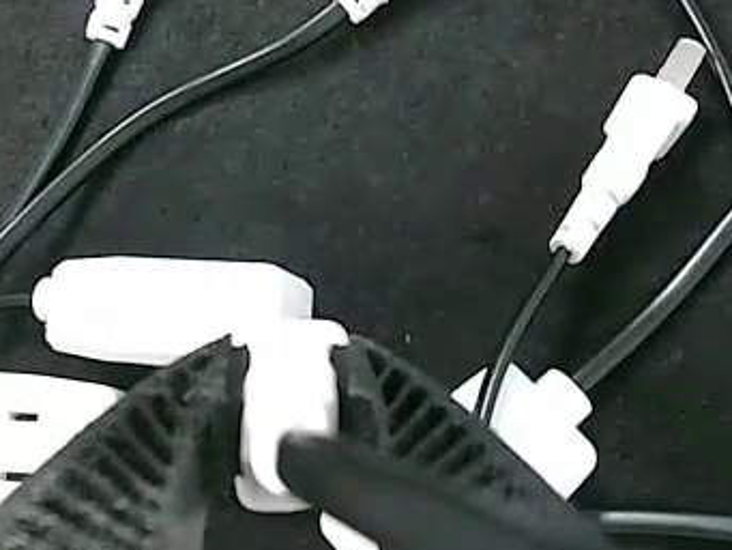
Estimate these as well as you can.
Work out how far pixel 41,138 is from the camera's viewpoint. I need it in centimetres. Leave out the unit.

22.7

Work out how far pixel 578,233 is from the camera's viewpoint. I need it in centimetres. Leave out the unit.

19.6

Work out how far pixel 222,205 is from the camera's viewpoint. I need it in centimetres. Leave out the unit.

21.8

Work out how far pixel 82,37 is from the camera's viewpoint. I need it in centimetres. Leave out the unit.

23.1

